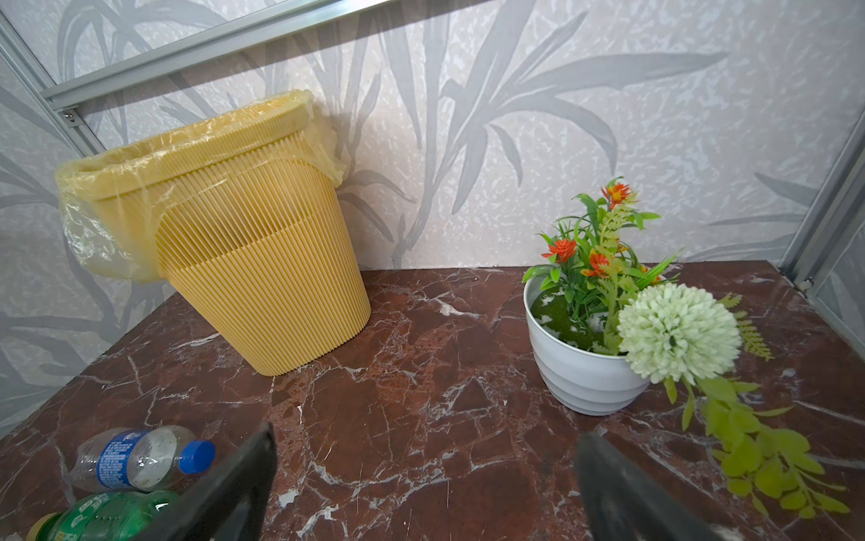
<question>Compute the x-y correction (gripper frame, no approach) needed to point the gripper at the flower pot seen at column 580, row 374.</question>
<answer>right by 5.5 inches, down by 4.1 inches</answer>
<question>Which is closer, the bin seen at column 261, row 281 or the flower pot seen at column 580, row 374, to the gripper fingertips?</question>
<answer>flower pot</answer>
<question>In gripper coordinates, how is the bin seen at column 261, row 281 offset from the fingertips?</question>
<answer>left by 7.1 inches, down by 3.2 inches, forward by 10.0 inches</answer>
